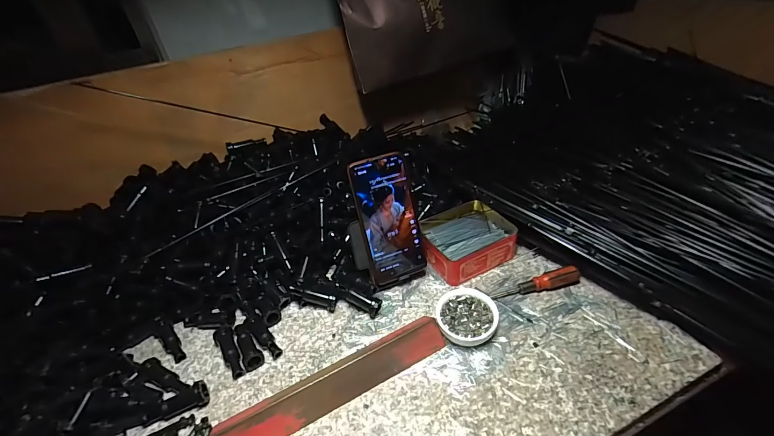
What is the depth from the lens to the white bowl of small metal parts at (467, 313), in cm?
44.5
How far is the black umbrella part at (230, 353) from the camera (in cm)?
44.1
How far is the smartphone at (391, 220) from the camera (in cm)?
48.4
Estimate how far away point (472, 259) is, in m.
0.520
